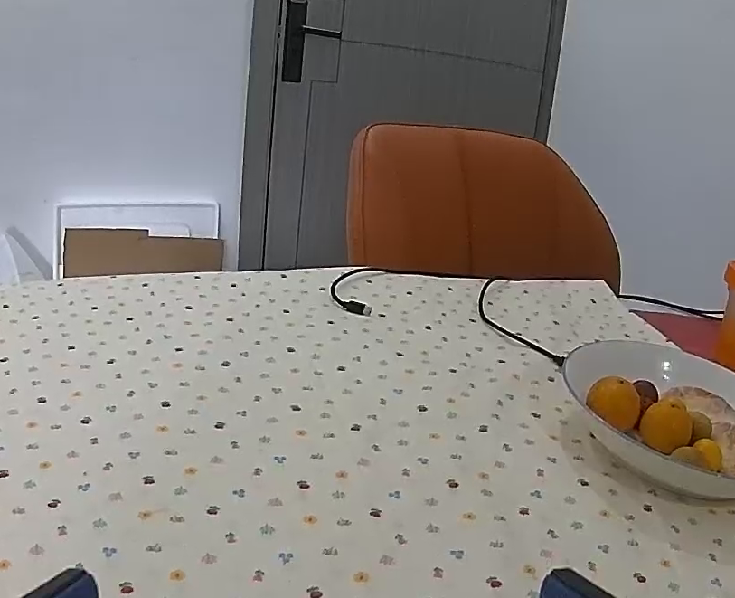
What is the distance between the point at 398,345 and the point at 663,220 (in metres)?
1.11

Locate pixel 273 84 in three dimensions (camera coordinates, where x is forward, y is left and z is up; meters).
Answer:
(1.738, 0.242, 0.582)

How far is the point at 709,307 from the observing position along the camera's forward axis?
4.165 ft

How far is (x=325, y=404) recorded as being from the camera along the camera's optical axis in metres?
0.46

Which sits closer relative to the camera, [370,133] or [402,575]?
[402,575]

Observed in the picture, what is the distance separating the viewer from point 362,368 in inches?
20.22

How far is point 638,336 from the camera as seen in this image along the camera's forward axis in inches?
26.16

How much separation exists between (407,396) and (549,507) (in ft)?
0.47

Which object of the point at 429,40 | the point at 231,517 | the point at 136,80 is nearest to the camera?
the point at 231,517

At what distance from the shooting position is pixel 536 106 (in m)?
1.92

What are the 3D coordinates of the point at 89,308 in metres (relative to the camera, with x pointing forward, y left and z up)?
(0.574, 0.251, -0.003)

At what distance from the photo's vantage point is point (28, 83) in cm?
158.8

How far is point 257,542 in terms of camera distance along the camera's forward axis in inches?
12.48

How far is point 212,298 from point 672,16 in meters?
1.30

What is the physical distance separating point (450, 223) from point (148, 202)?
1.14 meters

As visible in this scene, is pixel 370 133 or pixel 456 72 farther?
pixel 456 72

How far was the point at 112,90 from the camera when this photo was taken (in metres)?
1.66

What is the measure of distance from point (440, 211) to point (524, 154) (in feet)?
0.62

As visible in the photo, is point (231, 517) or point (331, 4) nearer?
point (231, 517)

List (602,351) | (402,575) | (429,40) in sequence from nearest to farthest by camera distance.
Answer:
(402,575)
(602,351)
(429,40)

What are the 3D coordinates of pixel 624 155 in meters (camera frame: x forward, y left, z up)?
(1.576, -0.637, 0.375)

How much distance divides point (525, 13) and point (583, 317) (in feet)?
4.67

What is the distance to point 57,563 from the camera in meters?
0.28
